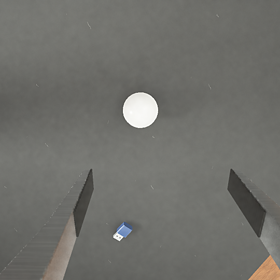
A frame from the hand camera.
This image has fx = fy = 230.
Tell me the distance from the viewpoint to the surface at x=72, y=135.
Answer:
29.0 centimeters.
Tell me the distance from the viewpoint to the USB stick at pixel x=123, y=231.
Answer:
33.6 centimeters.
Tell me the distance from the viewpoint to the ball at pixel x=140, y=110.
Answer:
24.1 centimeters.
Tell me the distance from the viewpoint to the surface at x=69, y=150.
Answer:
29.7 centimeters.
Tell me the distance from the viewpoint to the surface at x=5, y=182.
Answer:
31.1 centimeters.
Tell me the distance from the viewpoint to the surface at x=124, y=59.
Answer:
25.9 centimeters.
